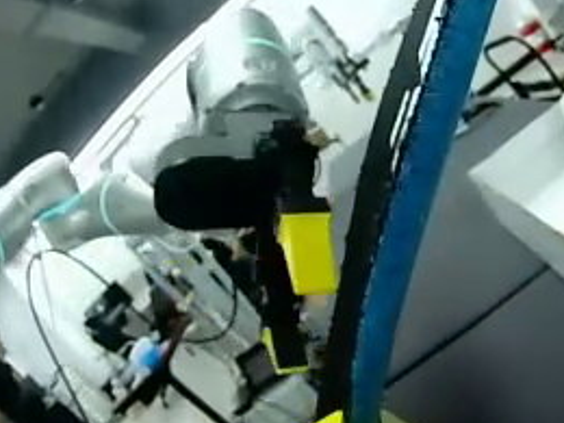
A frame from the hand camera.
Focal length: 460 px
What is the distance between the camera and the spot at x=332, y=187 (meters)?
Its depth is about 2.037m.
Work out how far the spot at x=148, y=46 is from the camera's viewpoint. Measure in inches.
Estimated at 179.5in.
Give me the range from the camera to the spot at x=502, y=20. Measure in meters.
Around 4.240m.
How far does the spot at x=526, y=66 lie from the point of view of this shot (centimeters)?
Depth: 388.0cm.
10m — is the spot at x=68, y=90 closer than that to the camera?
Yes.
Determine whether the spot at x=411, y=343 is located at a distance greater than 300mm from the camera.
Yes.
